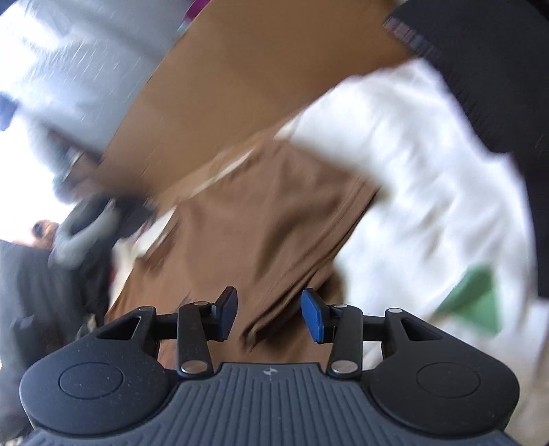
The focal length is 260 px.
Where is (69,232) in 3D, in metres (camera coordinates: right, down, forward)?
(-0.666, -0.004, 0.640)

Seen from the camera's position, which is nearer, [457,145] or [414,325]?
[414,325]

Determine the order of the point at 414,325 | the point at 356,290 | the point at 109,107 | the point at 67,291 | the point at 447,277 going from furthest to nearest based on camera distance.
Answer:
the point at 67,291 → the point at 109,107 → the point at 356,290 → the point at 447,277 → the point at 414,325

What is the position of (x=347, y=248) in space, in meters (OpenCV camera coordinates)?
(0.059, 0.012, 0.198)

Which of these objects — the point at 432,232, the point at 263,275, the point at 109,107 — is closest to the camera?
the point at 432,232

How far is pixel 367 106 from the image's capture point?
22.6 cm

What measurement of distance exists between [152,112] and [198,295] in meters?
0.37

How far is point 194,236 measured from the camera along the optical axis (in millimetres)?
371

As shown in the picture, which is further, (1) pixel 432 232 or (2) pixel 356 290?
(2) pixel 356 290

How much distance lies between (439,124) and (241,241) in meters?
0.24

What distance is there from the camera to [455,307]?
4.74 inches

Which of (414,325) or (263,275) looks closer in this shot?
(414,325)

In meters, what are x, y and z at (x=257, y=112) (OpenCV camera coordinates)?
(-0.027, -0.203, 0.394)

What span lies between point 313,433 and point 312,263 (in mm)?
173

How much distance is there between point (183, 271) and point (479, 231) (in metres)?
0.35

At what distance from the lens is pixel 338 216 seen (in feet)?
0.67

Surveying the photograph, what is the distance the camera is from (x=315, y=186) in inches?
9.34

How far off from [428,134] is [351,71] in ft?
0.58

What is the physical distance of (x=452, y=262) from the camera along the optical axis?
0.13 metres

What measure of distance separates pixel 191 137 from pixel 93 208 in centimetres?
51.0

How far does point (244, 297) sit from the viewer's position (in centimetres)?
24.6

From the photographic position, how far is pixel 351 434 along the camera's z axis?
0.114 ft

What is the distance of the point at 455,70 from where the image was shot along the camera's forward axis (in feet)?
0.31
